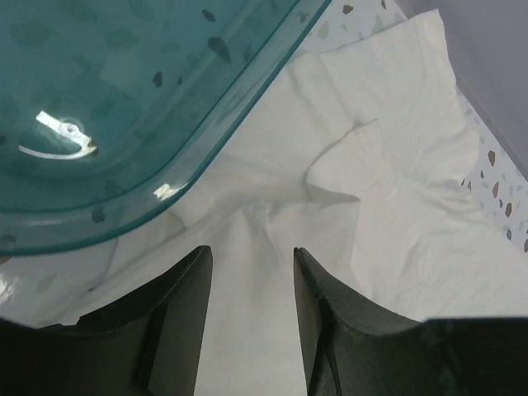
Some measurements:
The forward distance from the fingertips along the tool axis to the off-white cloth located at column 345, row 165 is 129 millimeters.
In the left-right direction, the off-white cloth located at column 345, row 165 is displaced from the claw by 75 millimeters to the right.
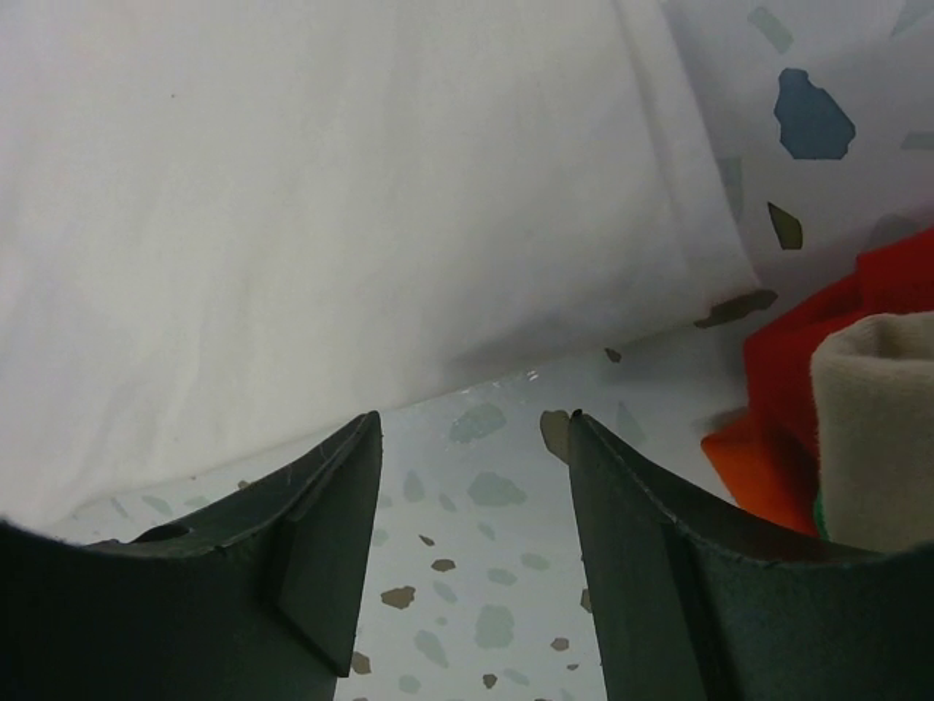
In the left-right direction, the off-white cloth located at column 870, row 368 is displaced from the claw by 55 millimeters to the right.
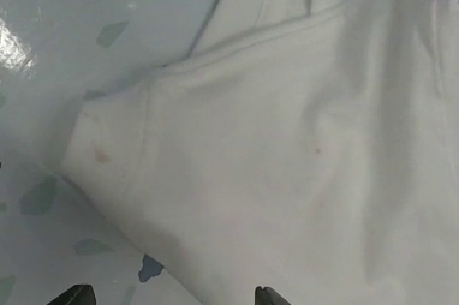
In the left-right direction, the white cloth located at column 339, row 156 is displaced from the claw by 74 millimeters to the right.
